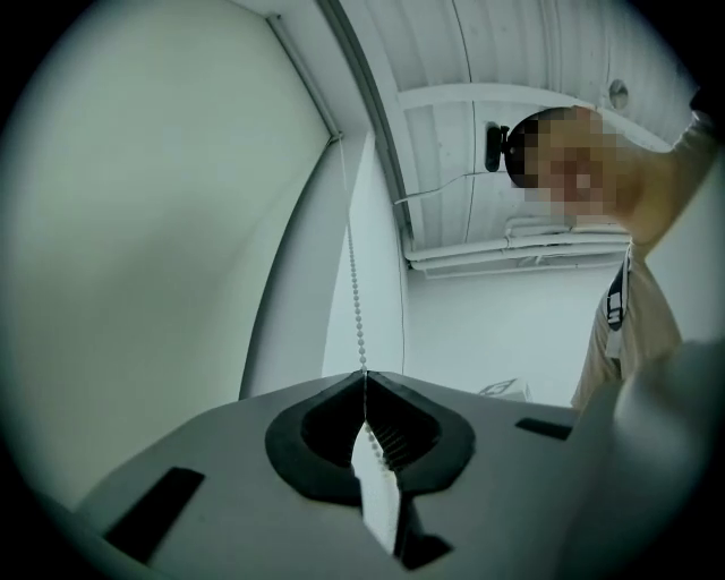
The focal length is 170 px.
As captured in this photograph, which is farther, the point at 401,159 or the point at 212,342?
the point at 401,159

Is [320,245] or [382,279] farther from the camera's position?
[382,279]

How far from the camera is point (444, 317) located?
1.668 metres

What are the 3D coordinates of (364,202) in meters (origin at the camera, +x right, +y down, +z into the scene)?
(-0.001, -0.256, 0.471)

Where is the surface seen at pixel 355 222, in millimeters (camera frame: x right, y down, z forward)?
(-22, -157, 385)

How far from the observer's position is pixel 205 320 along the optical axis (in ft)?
0.708

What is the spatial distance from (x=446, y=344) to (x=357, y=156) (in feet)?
5.443

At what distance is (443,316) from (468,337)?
32.3 centimetres

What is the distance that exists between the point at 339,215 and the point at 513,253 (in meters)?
1.845

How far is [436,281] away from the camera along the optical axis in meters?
1.881

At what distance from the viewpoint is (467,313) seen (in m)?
1.618

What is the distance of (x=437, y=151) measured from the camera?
3.450 ft

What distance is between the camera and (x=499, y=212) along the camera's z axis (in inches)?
55.51

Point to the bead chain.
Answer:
(356,295)

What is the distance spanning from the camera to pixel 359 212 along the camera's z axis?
1.396ft

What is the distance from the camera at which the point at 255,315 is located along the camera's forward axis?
306 mm

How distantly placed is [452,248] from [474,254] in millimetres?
248
